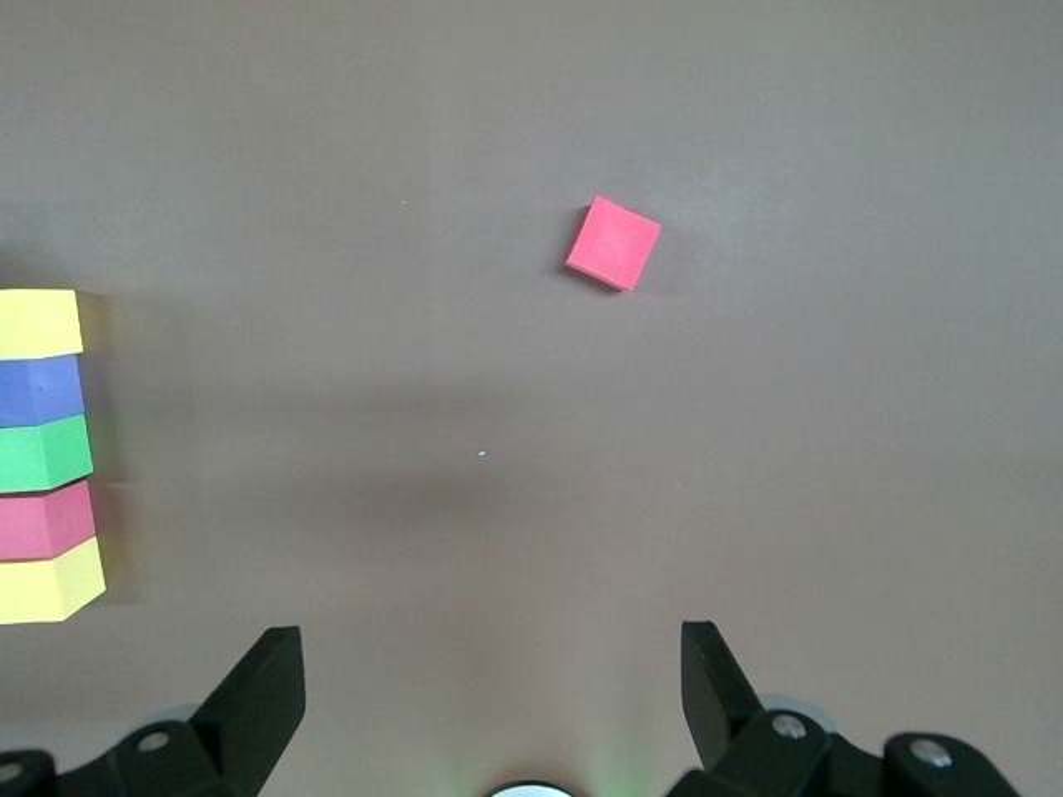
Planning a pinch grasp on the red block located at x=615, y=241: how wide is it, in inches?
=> Maybe 2.4 inches.
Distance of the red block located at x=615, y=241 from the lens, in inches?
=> Depth: 21.4 inches.
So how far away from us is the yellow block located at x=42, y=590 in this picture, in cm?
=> Estimated at 59.2 centimetres.
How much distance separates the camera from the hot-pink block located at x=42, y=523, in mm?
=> It's about 583 millimetres away.
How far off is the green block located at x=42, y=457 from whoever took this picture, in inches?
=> Roughly 22.5 inches from the viewpoint.
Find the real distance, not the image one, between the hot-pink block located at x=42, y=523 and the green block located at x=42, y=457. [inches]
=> It comes to 2.5 inches.
